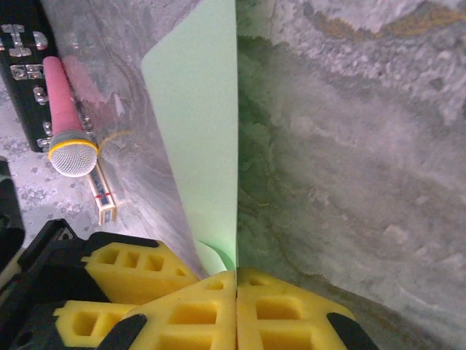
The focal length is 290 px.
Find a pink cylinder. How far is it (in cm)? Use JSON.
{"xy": [65, 119], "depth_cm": 33.9}
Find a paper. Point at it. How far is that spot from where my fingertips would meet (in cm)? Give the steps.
Where the fingertips would meet: at (237, 283), depth: about 9.3 cm
Paper: at (190, 73), depth: about 11.9 cm
Forward = object depth - fingertip depth = 11.9 - 9.3 = 2.6 cm
Right of the fingertips: about -1.9 cm
Down from the fingertips: about -7.8 cm
Straight-line distance = sqrt(forward^2 + right^2 + down^2) = sqrt(2.6^2 + (-1.9)^2 + (-7.8)^2) = 8.4 cm
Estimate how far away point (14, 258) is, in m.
0.146
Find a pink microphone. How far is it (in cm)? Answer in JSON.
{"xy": [73, 152], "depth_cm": 31.8}
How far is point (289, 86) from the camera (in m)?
0.080
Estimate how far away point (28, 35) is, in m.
0.363
